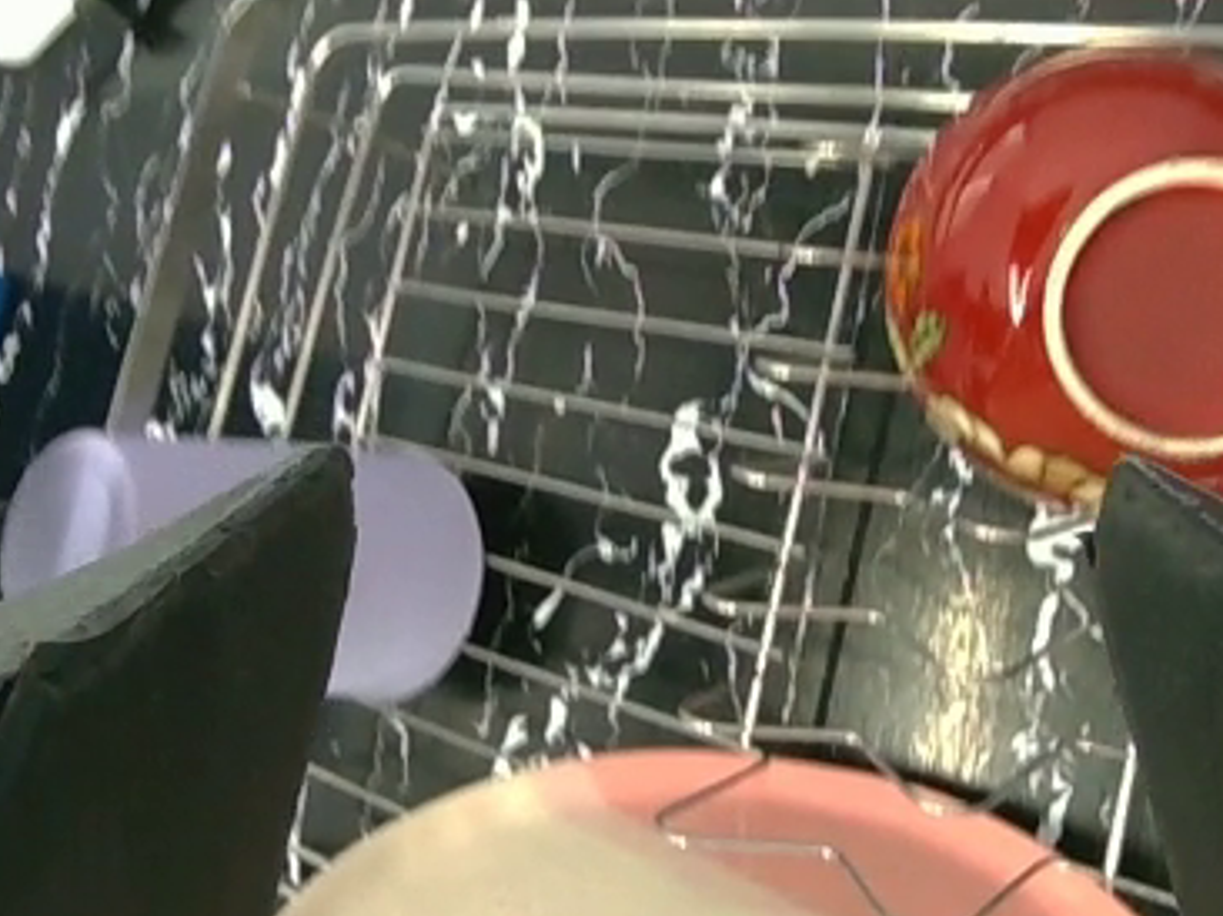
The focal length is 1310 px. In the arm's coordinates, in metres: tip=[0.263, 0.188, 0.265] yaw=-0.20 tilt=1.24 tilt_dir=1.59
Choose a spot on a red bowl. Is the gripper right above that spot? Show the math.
Red bowl: at (1137, 255)
Spot straight below the gripper: (1204, 627)
Gap right in the image ≈ 0.021 m (as if seen from straight overhead; perspective puts the point's pixel left of the landing spot)
Gap up in the image ≈ 0.064 m
Image right, in the arm's axes = (cos(yaw), sin(yaw)) = (cos(-0.20), sin(-0.20)) = (0.980, -0.199)
Image up, in the arm's axes = (-sin(yaw), cos(yaw)) = (0.199, 0.980)
Move = gap right * image right + gap up * image up = 0.021 * (0.980, -0.199) + 0.064 * (0.199, 0.980) = (0.033, 0.059) m
Goal = tip + move = (0.263, 0.188) + (0.033, 0.059) = (0.296, 0.247) m
Distance to move = sqrt(0.033^2 + 0.059^2) = 0.068 m
Lined up (within 0.02 m)? 0.068 >= 0.02, so no
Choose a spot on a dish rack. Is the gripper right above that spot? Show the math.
Dish rack: at (536, 222)
Spot straight below the gripper: (1204, 627)
Gap right in the image ≈ -0.230 m
Gap up in the image ≈ 0.163 m
Image right, in the arm's axes = (cos(yaw), sin(yaw)) = (cos(-0.20), sin(-0.20)) = (0.980, -0.199)
Image up, in the arm's axes = (-sin(yaw), cos(yaw)) = (0.199, 0.980)
Move = gap right * image right + gap up * image up = -0.230 * (0.980, -0.199) + 0.163 * (0.199, 0.980) = (-0.193, 0.206) m
Goal = tip + move = (0.263, 0.188) + (-0.193, 0.206) = (0.070, 0.394) m
Distance to move = sqrt((-0.193)^2 + 0.206^2) = 0.282 m
Lined up (within 0.02 m)? 0.282 >= 0.02, so no
